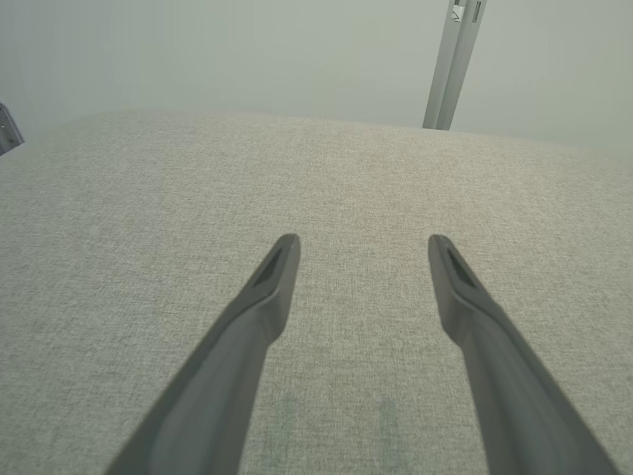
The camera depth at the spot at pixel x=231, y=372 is 7 cm.
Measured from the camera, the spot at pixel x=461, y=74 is 58 cm away.
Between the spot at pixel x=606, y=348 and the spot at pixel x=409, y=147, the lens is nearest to the spot at pixel x=606, y=348.
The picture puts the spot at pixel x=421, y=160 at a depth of 31 cm.
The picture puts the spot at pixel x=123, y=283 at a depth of 19 cm.
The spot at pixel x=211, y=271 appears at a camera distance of 20 cm.
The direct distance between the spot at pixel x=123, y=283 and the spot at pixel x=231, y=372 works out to 15 cm.
